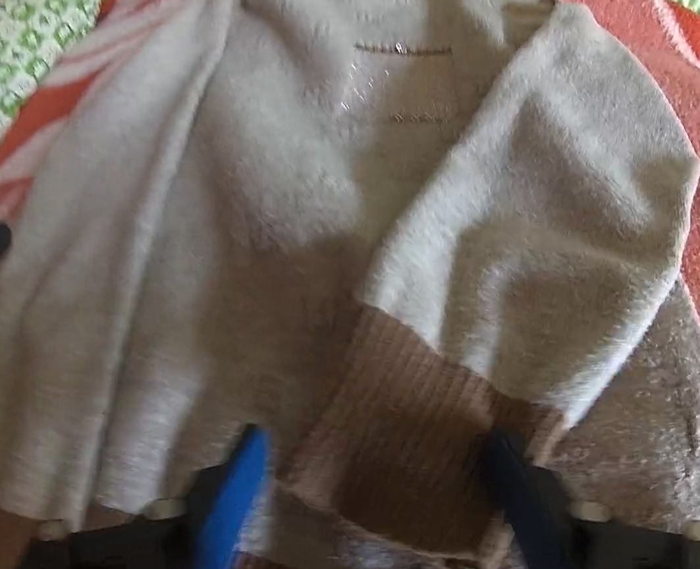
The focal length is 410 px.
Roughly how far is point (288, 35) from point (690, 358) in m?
0.32

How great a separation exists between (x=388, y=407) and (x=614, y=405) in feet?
0.28

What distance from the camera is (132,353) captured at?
15.1 cm

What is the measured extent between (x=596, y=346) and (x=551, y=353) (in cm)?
1.7

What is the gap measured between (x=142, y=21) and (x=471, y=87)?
0.48 meters

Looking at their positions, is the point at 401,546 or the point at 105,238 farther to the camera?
the point at 105,238

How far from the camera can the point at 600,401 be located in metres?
0.12

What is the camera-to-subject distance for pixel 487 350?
13.6cm

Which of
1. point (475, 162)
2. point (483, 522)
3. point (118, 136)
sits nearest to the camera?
point (483, 522)

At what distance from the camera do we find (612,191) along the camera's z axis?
16.3 cm

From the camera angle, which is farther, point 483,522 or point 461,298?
point 461,298

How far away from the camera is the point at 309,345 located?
5.72 inches

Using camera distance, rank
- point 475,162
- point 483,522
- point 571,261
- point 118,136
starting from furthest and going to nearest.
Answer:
point 118,136
point 475,162
point 571,261
point 483,522

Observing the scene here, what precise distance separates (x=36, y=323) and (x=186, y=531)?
0.16 meters

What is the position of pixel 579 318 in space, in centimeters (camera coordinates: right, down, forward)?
(8.4, 1.1, 13.2)

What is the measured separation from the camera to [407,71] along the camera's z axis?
23.6cm

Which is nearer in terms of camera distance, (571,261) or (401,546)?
(401,546)

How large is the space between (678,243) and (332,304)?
0.16m

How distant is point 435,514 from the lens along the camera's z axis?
10.5cm

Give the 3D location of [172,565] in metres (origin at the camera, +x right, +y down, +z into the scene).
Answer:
(-0.035, 0.051, 0.058)

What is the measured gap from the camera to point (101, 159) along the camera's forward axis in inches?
8.60

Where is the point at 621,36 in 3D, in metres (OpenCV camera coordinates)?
(0.239, -0.238, 0.258)

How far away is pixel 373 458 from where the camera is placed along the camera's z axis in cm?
11.9
